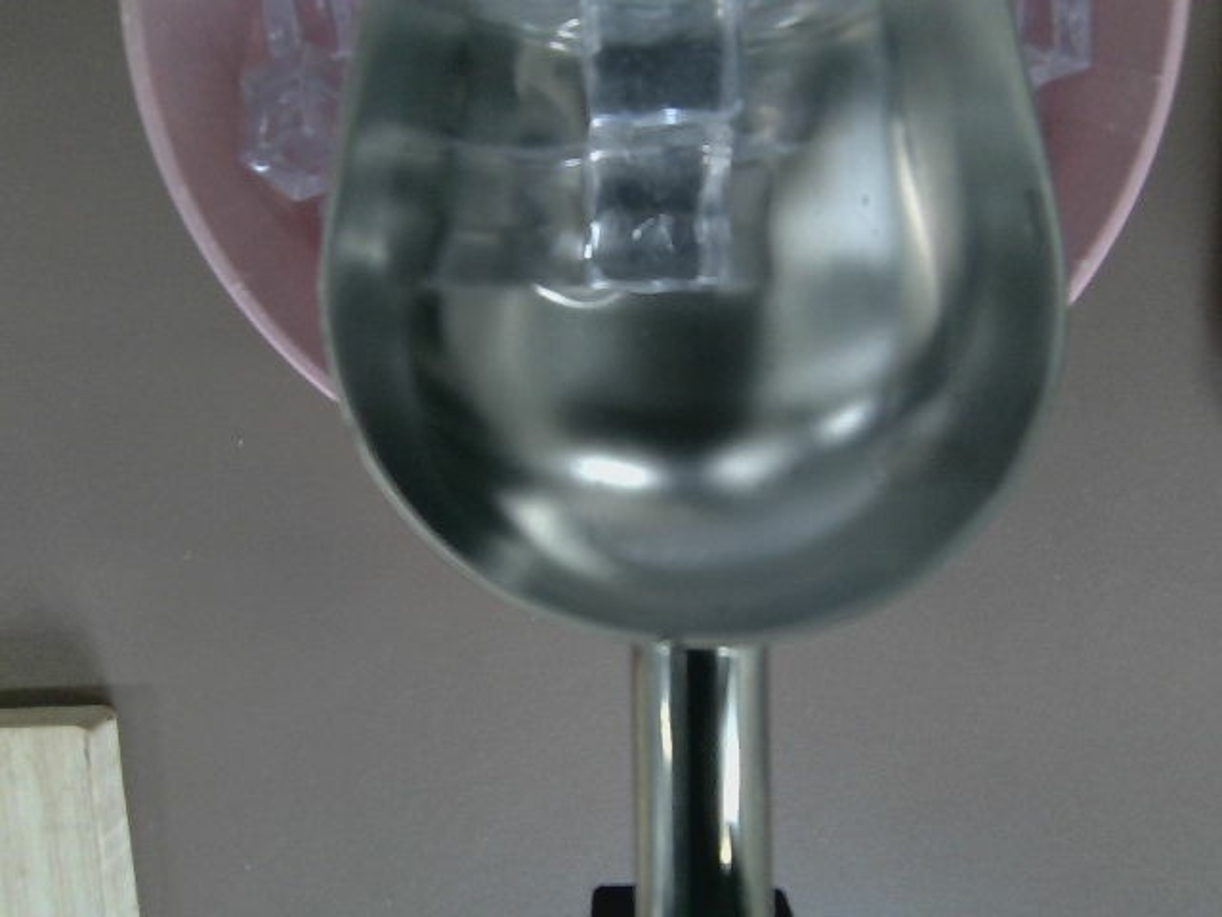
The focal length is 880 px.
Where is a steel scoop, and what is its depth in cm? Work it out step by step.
Location: (686, 327)
Edges: (371, 458), (1014, 458)
Apparent size = 1014 − 371 = 643 px
True size ≈ 9.9 cm
Distance from the camera = focal length × true size ÷ apparent size = 880 × 9.9 ÷ 643 = 13.5 cm
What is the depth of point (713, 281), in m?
0.134
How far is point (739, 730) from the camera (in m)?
0.101
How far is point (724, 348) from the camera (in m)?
0.132
